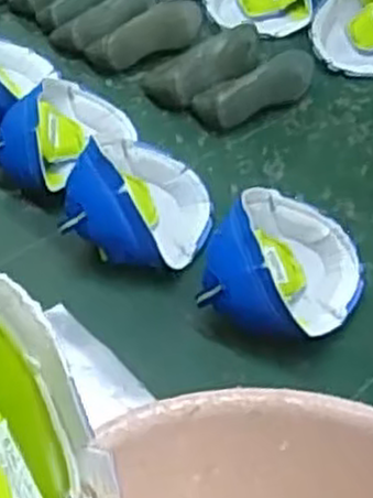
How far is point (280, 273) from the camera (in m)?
0.678
